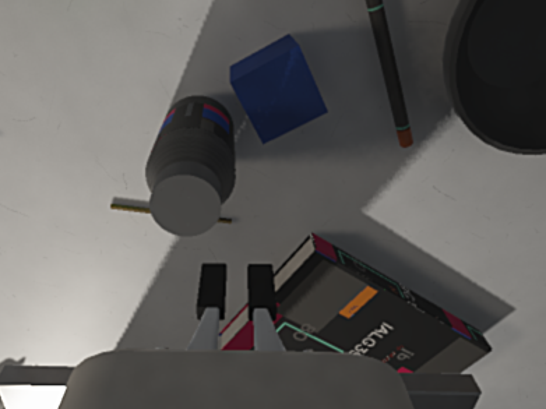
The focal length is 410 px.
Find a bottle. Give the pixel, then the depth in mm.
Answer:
(192, 166), 169 mm

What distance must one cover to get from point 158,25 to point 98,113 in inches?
2.48

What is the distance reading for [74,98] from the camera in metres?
0.229

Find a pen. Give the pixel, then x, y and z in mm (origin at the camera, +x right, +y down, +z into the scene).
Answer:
(384, 46), at (59, -84, 226)

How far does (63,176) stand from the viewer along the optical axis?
9.97 inches

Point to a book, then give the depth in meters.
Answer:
[359,316], 0.312 meters

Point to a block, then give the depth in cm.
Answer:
(277, 88), 20.2 cm

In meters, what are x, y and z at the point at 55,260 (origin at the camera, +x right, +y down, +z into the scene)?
(-0.158, 0.041, 0.285)

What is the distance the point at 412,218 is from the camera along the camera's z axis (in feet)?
0.969

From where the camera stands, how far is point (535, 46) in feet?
0.785

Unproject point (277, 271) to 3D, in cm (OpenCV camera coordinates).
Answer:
(0.2, 4.9, 30.7)

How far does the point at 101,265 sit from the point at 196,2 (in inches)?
7.53

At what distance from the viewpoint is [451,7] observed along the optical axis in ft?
0.747

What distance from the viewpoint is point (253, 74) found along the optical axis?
0.198 meters

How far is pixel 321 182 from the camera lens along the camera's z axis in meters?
0.274

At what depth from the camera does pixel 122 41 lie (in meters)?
0.217

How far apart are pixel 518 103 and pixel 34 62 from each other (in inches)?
10.80
